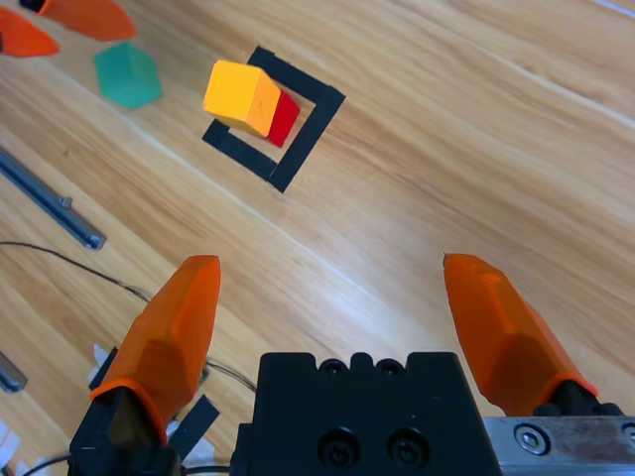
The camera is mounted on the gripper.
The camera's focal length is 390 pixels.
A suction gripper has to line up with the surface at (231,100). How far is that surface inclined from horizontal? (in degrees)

1 degree.

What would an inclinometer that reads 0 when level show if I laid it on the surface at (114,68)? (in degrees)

0 degrees.

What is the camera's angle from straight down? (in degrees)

15 degrees.

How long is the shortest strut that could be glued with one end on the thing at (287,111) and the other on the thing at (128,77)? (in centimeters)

13.9 cm.

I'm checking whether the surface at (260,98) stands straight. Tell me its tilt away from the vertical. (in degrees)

5 degrees.

